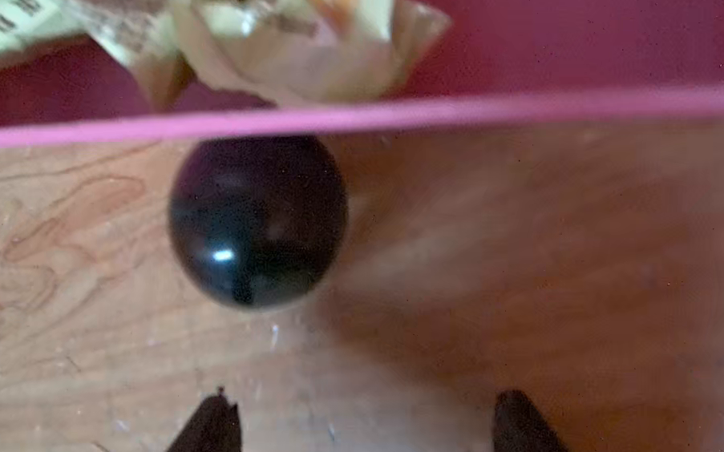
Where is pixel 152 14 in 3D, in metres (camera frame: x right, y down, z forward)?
(-0.036, -0.034, 0.088)

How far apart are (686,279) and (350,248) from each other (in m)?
0.06

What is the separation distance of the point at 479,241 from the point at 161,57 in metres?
0.07

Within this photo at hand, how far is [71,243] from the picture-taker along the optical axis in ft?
0.48

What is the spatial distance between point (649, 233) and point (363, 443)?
0.07 meters

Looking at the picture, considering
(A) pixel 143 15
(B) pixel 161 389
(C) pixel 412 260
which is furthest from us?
(B) pixel 161 389

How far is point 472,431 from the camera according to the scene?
0.355 feet

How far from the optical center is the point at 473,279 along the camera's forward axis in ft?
0.35

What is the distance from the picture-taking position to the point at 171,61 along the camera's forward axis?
0.297ft

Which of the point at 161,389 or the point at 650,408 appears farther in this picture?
the point at 161,389

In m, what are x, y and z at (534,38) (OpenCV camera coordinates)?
(0.032, -0.032, 0.095)

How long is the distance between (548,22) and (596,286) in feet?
0.15

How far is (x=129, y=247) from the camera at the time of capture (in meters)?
0.14

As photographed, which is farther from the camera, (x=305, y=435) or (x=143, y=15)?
(x=305, y=435)

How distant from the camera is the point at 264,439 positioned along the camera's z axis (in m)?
0.13

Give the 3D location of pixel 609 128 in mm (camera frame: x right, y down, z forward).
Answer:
(43, -16, 93)

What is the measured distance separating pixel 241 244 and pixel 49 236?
94 millimetres

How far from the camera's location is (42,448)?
0.15 meters

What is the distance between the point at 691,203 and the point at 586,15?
1.35 inches

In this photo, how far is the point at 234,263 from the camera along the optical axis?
8.4cm

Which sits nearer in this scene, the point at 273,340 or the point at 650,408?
the point at 650,408

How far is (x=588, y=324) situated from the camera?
0.10 meters

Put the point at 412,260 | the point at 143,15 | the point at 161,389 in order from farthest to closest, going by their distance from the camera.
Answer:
the point at 161,389
the point at 412,260
the point at 143,15
